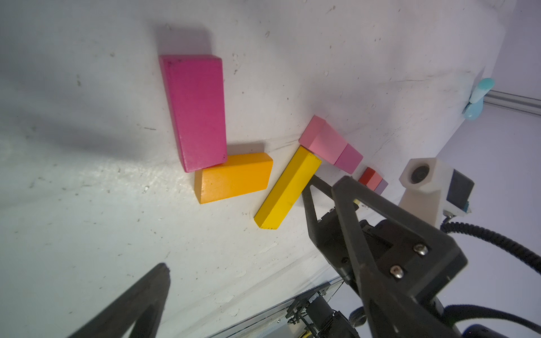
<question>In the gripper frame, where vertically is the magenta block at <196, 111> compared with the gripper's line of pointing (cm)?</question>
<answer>up 6.6</answer>
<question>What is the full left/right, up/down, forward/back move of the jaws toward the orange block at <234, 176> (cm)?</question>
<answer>left 2.4 / up 1.7 / forward 6.2</answer>
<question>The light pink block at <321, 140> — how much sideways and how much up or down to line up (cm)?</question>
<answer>right 5.4 / up 2.6</answer>
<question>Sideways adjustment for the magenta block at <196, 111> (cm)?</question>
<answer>left 3.8</answer>
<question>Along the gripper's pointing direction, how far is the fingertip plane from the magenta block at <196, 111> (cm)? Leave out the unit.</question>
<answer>4.3</answer>
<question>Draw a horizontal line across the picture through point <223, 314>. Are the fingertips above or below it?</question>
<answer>above</answer>
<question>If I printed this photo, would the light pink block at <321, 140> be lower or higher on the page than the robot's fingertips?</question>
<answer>higher</answer>
